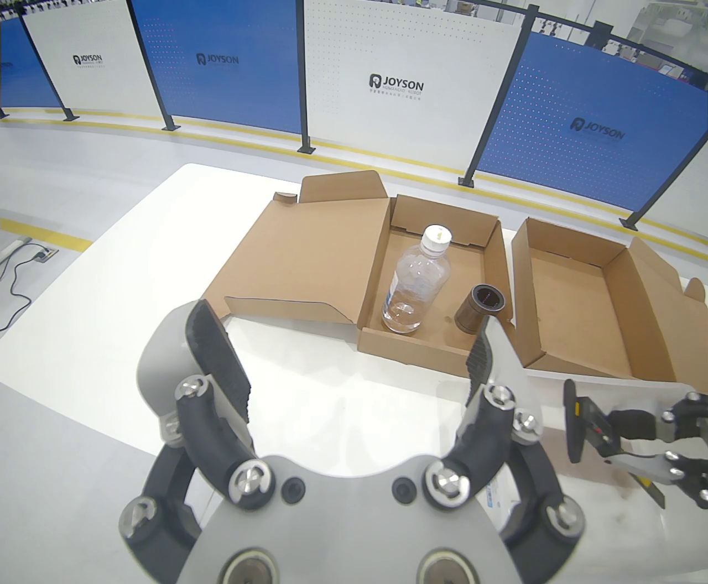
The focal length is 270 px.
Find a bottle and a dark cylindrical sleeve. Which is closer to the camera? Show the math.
Bottle: at (418, 281), depth ≈ 32.2 cm
Dark cylindrical sleeve: at (481, 308), depth ≈ 37.6 cm
Comparison: 32.2 < 37.6
Answer: bottle
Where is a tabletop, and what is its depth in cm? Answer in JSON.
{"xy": [139, 277], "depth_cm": 45.9}
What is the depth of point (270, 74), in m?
2.010
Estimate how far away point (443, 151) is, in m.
2.118
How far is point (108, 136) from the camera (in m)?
2.424
